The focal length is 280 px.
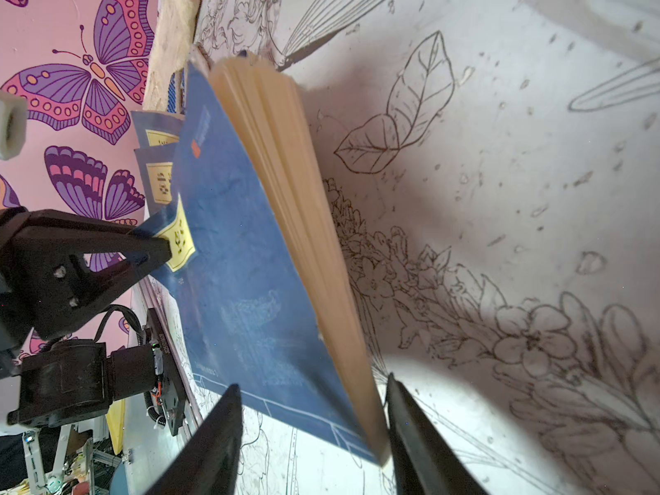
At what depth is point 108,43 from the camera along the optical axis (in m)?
0.47

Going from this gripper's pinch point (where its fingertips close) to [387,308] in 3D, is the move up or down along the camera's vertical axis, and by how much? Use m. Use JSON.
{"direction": "up", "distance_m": 0.022}

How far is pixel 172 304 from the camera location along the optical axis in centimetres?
39.4

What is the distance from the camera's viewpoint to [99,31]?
45.2 centimetres

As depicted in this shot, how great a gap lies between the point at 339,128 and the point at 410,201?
59mm

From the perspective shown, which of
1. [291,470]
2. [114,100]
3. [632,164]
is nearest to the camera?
[632,164]

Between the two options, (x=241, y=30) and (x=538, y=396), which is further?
(x=241, y=30)

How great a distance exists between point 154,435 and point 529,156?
24.56 inches

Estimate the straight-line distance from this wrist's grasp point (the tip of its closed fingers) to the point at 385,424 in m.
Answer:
0.03

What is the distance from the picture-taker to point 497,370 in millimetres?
100

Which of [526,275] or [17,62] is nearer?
[526,275]

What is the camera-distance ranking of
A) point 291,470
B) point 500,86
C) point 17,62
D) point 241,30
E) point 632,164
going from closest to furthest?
1. point 632,164
2. point 500,86
3. point 291,470
4. point 241,30
5. point 17,62

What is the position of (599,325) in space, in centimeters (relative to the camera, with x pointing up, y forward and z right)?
(-2.0, 8.2, 7.4)

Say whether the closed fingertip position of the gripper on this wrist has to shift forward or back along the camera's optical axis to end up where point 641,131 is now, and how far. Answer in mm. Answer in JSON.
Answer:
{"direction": "back", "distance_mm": 19}

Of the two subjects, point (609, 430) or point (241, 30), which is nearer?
point (609, 430)

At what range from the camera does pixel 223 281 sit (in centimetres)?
14.0

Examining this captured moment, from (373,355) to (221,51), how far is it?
0.943 feet

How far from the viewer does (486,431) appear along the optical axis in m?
0.10

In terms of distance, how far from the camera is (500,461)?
100 mm

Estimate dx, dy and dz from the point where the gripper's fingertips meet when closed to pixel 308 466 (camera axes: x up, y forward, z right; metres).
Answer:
(-0.079, 0.080, -0.007)

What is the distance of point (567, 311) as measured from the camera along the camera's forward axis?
8.7 cm

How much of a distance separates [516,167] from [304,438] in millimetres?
178

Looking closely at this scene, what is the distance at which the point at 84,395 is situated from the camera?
314 mm

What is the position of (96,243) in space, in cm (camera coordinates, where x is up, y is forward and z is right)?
(0.3, 16.8, -14.9)

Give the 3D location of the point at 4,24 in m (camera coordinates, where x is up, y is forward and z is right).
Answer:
(0.316, 0.382, -0.494)

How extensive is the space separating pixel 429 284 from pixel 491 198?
3.8cm
